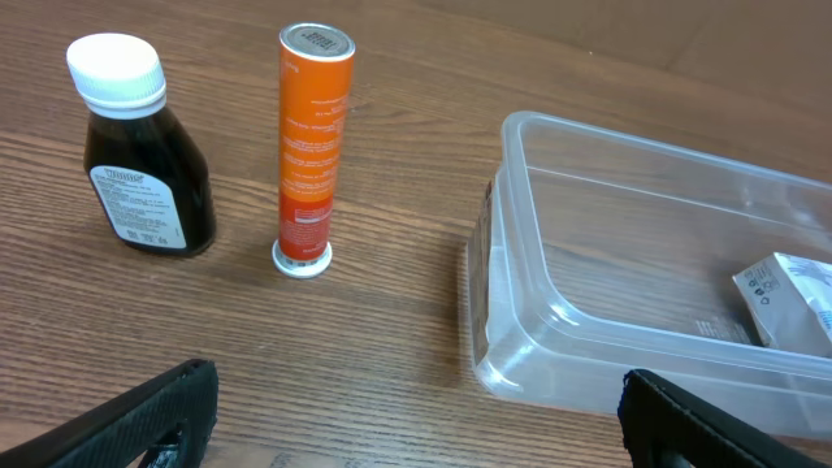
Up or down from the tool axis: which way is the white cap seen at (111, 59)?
Up.
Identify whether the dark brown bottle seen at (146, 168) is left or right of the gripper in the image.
Left.
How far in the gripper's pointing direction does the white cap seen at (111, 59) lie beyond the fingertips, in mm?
Approximately 100 mm.
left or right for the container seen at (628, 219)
Right.
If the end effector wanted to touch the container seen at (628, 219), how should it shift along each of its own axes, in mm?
Right: 142 mm, down: 42 mm, forward: 188 mm.
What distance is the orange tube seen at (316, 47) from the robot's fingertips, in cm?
Approximately 12.0 cm.
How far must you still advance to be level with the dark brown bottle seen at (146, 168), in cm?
Approximately 10.6 cm.
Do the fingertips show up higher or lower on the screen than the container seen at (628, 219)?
Lower.
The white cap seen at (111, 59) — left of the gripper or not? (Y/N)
Y.
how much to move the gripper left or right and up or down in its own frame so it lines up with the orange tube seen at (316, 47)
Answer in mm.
Left: 36 mm, up: 66 mm.
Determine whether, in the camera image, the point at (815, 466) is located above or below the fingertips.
Below.
